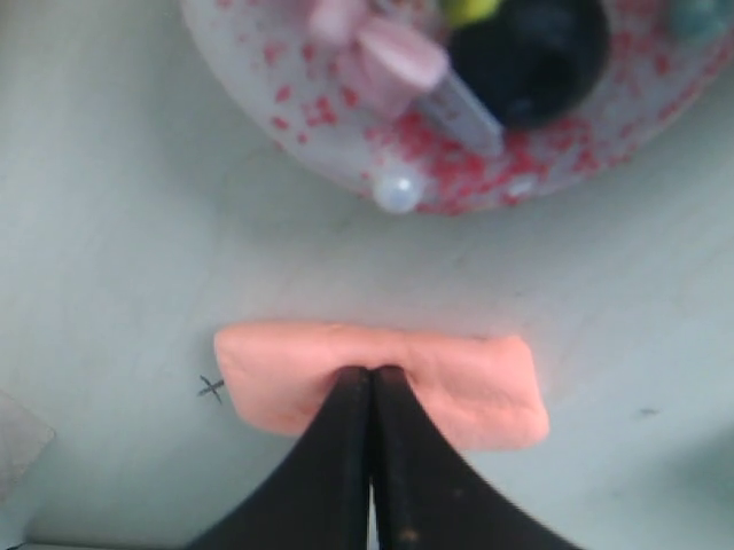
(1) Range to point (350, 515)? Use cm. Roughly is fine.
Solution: 7
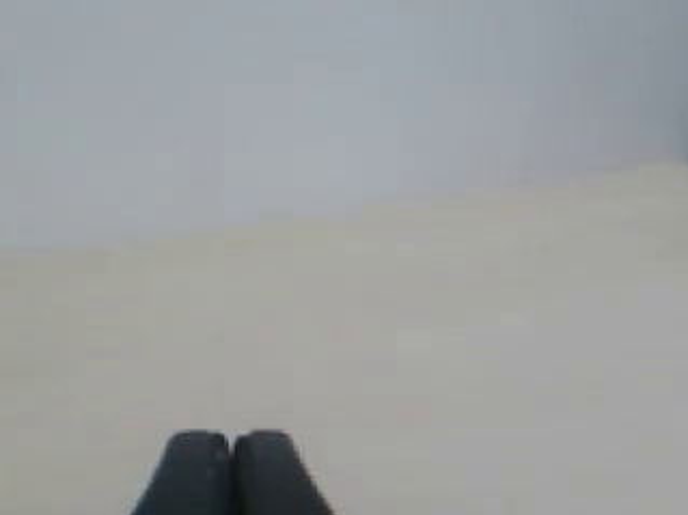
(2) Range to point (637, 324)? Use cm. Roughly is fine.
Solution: 57
